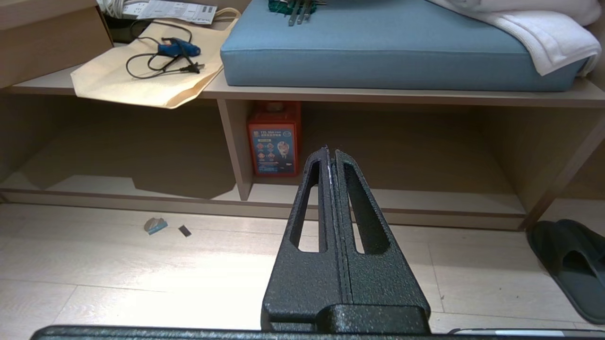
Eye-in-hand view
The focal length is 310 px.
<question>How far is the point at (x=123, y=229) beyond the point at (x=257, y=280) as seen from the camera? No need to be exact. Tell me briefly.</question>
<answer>Estimated 0.12 metres.</answer>
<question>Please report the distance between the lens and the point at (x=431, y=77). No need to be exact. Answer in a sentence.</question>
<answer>The point at (x=431, y=77) sits about 0.63 metres away.</answer>
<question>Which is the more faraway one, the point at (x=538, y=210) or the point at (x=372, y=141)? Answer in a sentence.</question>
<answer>My answer is the point at (x=372, y=141).</answer>
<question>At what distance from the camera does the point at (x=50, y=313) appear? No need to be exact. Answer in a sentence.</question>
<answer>Its depth is about 0.74 metres.</answer>
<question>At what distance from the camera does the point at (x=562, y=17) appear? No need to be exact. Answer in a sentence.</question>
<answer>I'd estimate 0.62 metres.</answer>
